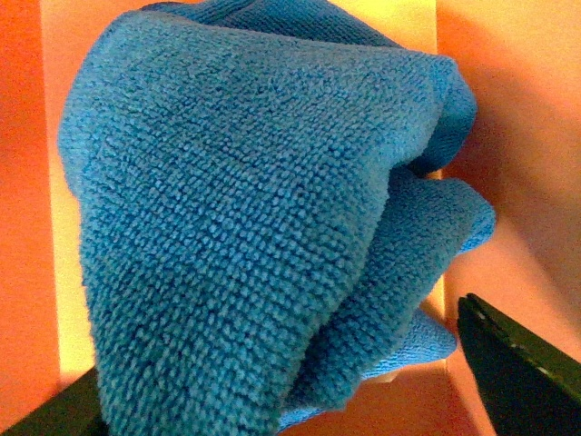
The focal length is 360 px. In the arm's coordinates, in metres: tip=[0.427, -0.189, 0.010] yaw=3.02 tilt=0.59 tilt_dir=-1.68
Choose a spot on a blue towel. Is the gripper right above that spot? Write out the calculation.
Blue towel: pixel (245, 200)
Where the gripper would land: (318, 303)
Error right in the picture ≈ -0.017 m
Error up in the picture ≈ 0.023 m
Picture right, in the arm's axes = (cos(yaw), sin(yaw)) = (cos(3.02), sin(3.02)) = (-0.993, 0.121)
Picture up, in the arm's axes = (-sin(yaw), cos(yaw)) = (-0.121, -0.993)
Move = error right × picture right + error up × picture up = -0.017 × (-0.993, 0.121) + 0.023 × (-0.121, -0.993) = (0.014, -0.025) m
Goal = tip + move = (0.427, -0.189) + (0.014, -0.025) = (0.441, -0.214) m
Distance to move = √(0.014² + (-0.025)²) = 0.029 m
Lined up (within 0.02 m)? 0.029 ≥ 0.02, so no
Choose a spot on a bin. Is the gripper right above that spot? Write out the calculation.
Bin: pixel (508, 109)
Where the gripper would land: (318, 303)
Error right in the picture ≈ 0.073 m
Error up in the picture ≈ 0.067 m
Picture right, in the arm's axes = (cos(yaw), sin(yaw)) = (cos(3.02), sin(3.02)) = (-0.993, 0.121)
Picture up, in the arm's axes = (-sin(yaw), cos(yaw)) = (-0.121, -0.993)
Move = error right × picture right + error up × picture up = 0.073 × (-0.993, 0.121) + 0.067 × (-0.121, -0.993) = (-0.081, -0.058) m
Goal = tip + move = (0.427, -0.189) + (-0.081, -0.058) = (0.346, -0.247) m
Distance to move = √((-0.081)² + (-0.058)²) = 0.100 m
Lined up (within 0.02 m)? 0.100 ≥ 0.02, so no
